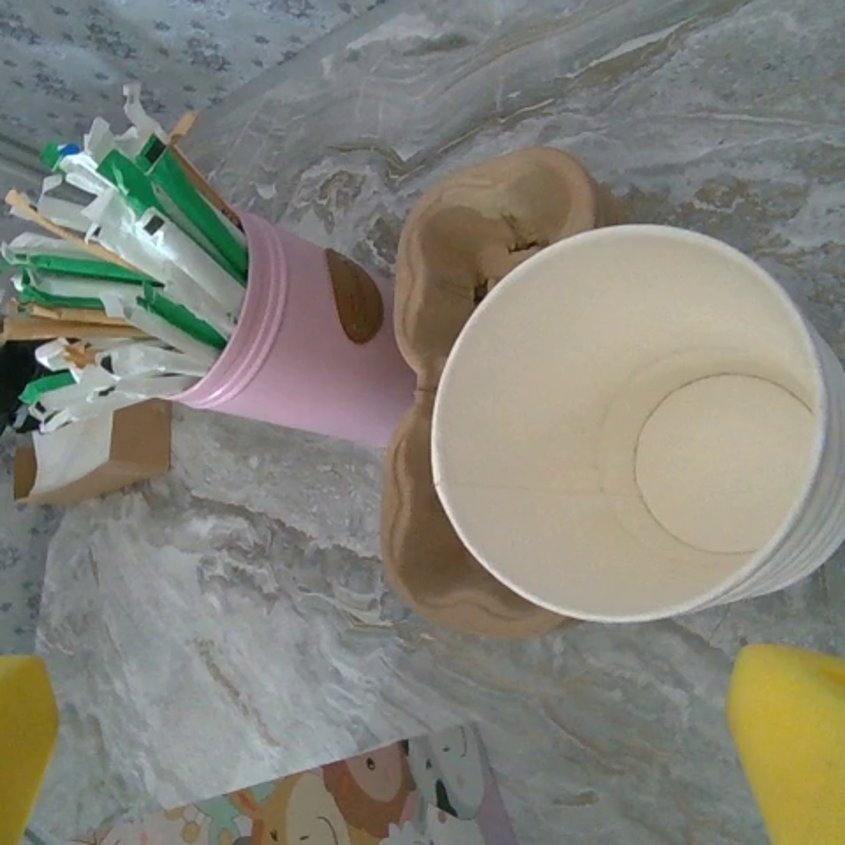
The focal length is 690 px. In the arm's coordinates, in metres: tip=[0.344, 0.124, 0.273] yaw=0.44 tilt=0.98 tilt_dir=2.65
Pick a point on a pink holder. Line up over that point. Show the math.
Pink holder: at (289, 368)
Going straight down, the gripper lands at: (810, 638)
Error right in the picture ≈ -0.181 m
Error up in the picture ≈ 0.132 m
Picture right, in the arm's axes = (cos(yaw), sin(yaw)) = (cos(0.44), sin(0.44)) = (0.905, 0.426)
Picture up, in the arm's axes = (-sin(yaw), cos(yaw)) = (-0.426, 0.905)
Move = error right · picture right + error up · picture up = -0.181 · (0.905, 0.426) + 0.132 · (-0.426, 0.905) = (-0.220, 0.042) m
Goal = tip + move = (0.344, 0.124) + (-0.220, 0.042) = (0.124, 0.166) m
Distance to move = √((-0.220)² + 0.042²) = 0.224 m
Lined up before the move (within 0.02 m)? 0.224 ≥ 0.02, so no
